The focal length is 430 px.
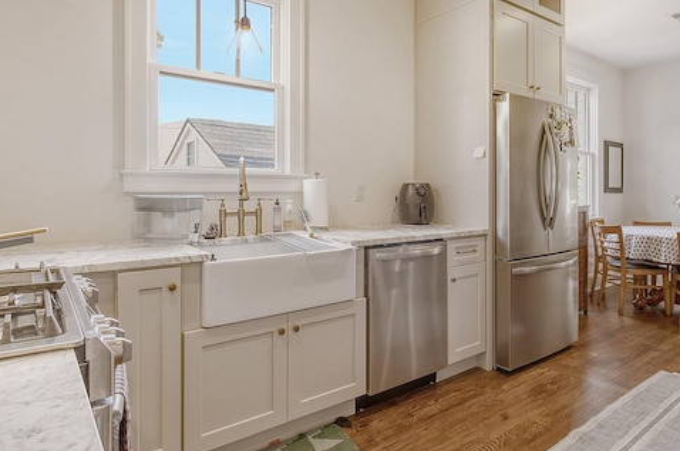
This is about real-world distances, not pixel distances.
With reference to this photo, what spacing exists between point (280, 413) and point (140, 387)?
66cm

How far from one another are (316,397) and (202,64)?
1.95m

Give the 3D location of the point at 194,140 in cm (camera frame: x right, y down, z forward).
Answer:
(-86, -50, 249)

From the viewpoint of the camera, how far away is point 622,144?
595 centimetres

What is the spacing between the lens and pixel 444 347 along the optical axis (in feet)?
8.92

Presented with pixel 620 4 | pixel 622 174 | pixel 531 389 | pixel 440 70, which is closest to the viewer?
pixel 531 389

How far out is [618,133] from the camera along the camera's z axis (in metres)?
5.92

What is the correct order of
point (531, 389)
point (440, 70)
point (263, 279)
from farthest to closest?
1. point (440, 70)
2. point (531, 389)
3. point (263, 279)

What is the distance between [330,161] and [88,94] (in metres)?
1.48

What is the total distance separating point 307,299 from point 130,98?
1.37 m

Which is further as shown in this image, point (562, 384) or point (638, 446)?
point (562, 384)

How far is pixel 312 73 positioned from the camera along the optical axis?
282cm

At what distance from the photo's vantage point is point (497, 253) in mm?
2943

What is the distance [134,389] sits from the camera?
1655 mm

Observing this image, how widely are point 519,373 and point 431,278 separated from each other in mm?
971

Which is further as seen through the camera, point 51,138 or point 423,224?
point 423,224

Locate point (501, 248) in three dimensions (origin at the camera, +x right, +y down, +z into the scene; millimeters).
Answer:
(1060, 144, 2907)

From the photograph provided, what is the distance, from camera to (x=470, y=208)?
3051 mm

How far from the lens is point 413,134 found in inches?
135

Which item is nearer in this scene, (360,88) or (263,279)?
(263,279)

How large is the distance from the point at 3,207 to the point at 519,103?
295 centimetres

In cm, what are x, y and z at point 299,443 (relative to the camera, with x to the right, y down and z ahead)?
(-20, 103, 212)

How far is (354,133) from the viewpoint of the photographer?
10.0ft
